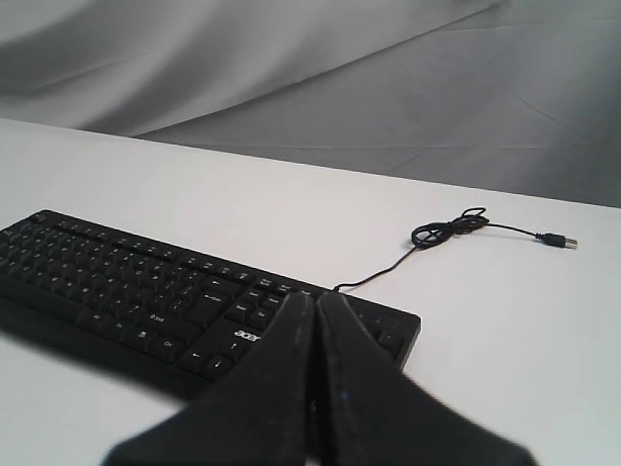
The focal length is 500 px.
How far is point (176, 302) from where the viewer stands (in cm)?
41.3

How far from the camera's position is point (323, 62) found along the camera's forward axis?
1.106 metres

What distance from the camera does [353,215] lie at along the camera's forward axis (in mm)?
606

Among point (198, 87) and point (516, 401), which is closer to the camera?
point (516, 401)

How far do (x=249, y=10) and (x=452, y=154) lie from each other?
553mm

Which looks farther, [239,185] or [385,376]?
[239,185]

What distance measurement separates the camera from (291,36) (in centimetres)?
109.7

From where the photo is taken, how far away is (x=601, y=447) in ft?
1.062

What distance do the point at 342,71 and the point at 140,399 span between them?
91.2cm

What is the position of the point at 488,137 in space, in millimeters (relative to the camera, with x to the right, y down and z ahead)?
(381, -205, 1072)

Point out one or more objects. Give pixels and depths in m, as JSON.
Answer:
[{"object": "keyboard", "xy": [138, 291], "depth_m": 0.428}]

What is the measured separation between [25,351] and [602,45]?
1019mm

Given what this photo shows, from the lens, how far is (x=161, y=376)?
355 millimetres

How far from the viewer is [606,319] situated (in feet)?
1.433

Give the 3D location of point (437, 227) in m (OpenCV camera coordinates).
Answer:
(0.142, -0.006, 0.561)

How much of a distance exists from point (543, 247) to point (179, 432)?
553 mm

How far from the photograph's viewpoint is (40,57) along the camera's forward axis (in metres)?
1.323

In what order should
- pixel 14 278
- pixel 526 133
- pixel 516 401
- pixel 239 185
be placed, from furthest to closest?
pixel 526 133, pixel 239 185, pixel 14 278, pixel 516 401
